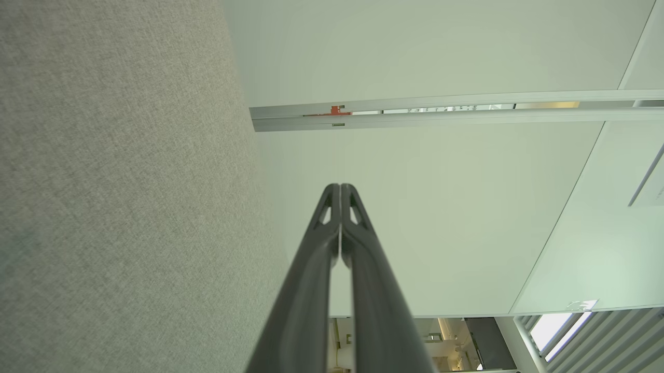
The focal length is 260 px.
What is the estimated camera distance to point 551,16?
0.53m

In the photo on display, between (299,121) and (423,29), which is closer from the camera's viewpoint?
(423,29)

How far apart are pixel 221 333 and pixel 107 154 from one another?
0.22 meters

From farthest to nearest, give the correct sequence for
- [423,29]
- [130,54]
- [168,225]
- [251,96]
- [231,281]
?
[251,96]
[423,29]
[231,281]
[168,225]
[130,54]

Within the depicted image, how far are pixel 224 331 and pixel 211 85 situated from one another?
10.68 inches

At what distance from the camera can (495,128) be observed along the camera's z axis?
65.9 cm

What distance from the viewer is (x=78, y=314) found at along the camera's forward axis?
0.13 metres

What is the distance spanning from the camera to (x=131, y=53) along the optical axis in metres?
0.17

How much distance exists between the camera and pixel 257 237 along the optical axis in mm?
374

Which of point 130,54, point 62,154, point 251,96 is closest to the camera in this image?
point 62,154

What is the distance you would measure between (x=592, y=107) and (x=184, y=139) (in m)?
0.92

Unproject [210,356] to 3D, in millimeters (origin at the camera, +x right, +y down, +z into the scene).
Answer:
(-121, 180, 245)

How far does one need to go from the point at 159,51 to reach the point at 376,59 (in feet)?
1.61

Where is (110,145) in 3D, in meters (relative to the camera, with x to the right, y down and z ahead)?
(-0.139, -0.020, 0.153)

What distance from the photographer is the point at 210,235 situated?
25.6 cm

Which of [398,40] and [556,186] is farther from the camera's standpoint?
[556,186]

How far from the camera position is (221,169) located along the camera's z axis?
0.28 m

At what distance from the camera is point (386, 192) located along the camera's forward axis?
2.550ft

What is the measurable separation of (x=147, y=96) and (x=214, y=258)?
0.17m

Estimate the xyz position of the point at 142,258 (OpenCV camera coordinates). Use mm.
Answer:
(-134, 58, 174)

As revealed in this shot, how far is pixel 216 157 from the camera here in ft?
0.90
